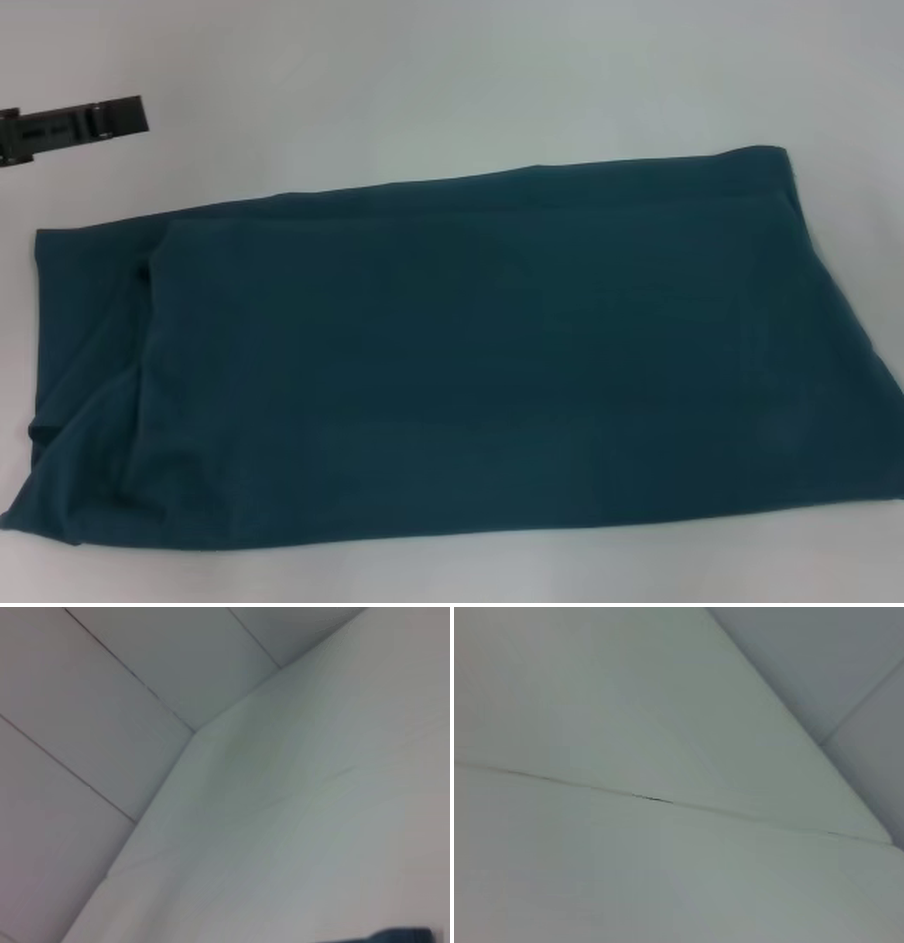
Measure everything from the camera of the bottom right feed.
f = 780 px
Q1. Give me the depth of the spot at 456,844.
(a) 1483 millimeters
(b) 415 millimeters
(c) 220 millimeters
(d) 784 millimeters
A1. (b)

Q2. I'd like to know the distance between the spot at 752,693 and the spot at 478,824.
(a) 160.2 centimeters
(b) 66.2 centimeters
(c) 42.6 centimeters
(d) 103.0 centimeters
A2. (b)

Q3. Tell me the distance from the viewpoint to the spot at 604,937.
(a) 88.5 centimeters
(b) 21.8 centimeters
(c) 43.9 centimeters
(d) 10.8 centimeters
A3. (c)

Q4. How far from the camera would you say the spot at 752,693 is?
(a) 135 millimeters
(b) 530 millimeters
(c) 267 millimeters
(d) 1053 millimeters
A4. (d)

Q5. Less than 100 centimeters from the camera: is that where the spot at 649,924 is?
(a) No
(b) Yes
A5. (b)

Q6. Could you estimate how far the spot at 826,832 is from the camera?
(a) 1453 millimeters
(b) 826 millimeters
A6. (b)

